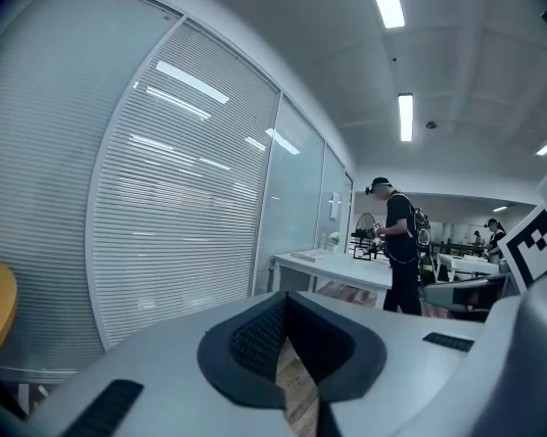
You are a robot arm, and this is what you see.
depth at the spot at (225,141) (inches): 38.1
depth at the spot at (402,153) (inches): 112.0
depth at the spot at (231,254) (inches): 42.6
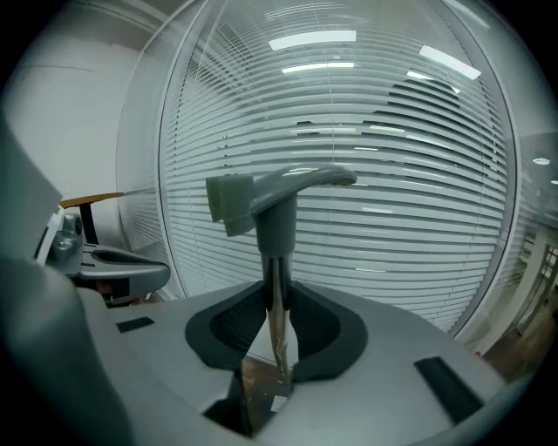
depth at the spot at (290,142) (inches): 8.1
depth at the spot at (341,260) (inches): 9.0
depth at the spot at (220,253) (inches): 12.9
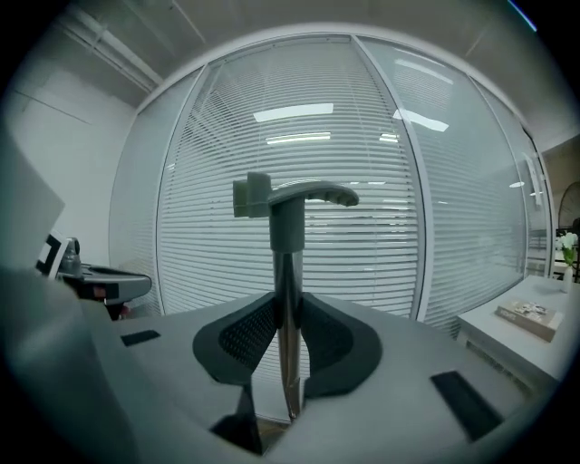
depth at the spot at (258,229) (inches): 16.3
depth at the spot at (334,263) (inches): 14.5
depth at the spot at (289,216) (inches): 3.0
